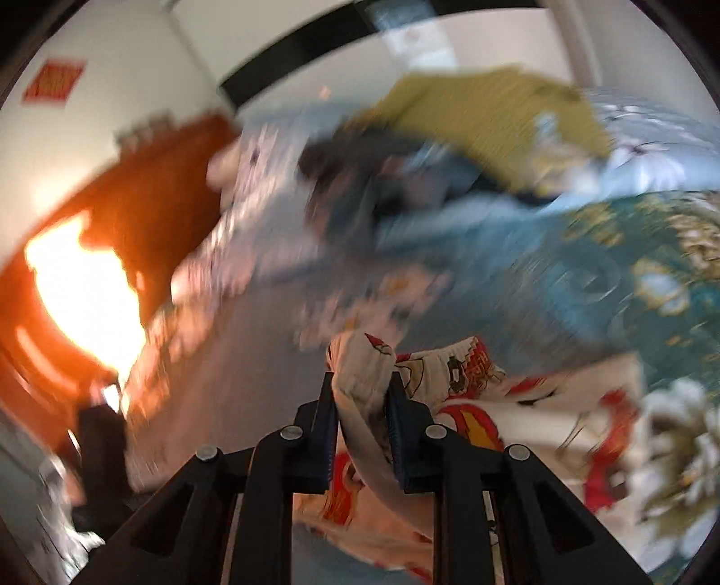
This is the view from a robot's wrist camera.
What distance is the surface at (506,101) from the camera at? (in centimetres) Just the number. 21.0
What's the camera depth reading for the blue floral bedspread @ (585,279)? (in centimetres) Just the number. 22.1
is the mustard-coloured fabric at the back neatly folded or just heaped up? it's loosely heaped up on the bed.
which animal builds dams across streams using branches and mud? the beaver
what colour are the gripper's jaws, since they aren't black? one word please black
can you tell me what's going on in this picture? a black two-jawed gripper is pinching a cream cloth with red patterns above a bed with floral bedding, with more fabric piled up behind and a bright light glowing on the left.
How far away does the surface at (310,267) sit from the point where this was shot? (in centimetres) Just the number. 49.7
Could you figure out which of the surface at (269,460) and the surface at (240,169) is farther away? surface at (240,169)
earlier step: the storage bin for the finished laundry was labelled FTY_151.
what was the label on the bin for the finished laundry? the bin was labelled FTY_151.
